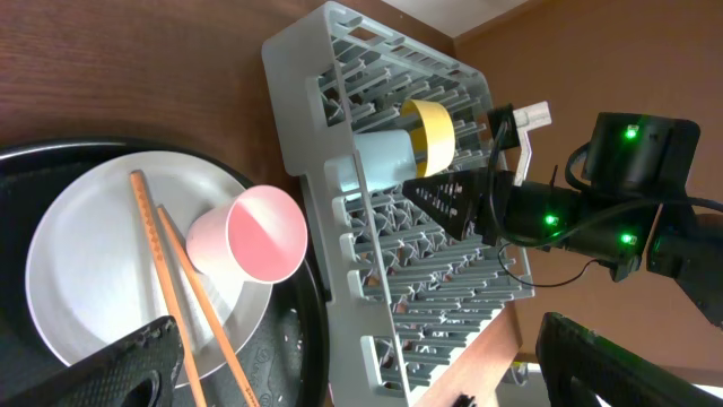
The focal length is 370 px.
The forward distance from the fingertips along the tool axis to the round black tray seen at (x=285, y=352) is 20.3 centimetres.
For alignment with the round black tray seen at (x=285, y=352), the direction of travel is left.
The side-to-side move that centers the gripper on the glossy grey-white plate seen at (x=92, y=278) is 19.5 centimetres left.
To line the gripper up with the round black tray seen at (x=285, y=352) in its own frame, it must move 23.2 centimetres down.
